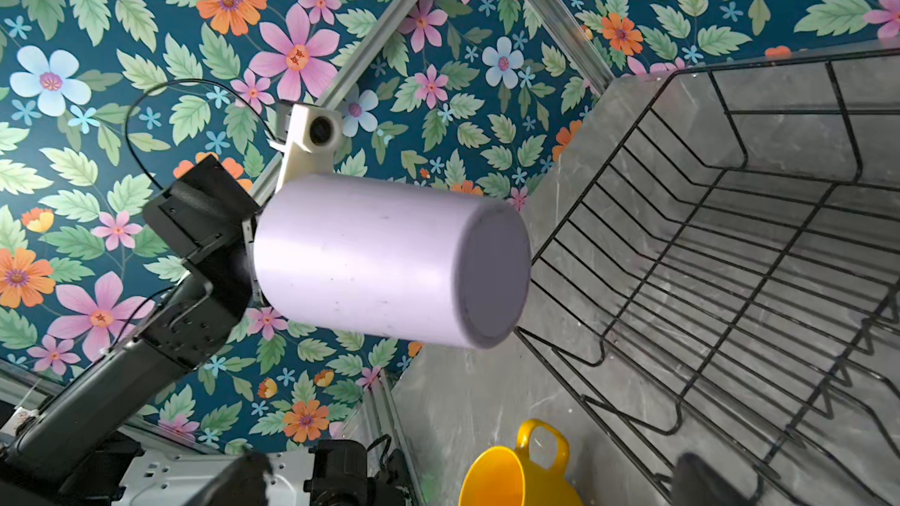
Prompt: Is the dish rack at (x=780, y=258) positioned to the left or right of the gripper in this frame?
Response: right

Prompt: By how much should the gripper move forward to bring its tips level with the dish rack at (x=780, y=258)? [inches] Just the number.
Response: 10.6

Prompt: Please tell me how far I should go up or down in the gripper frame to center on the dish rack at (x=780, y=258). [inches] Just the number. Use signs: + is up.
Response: -3.9

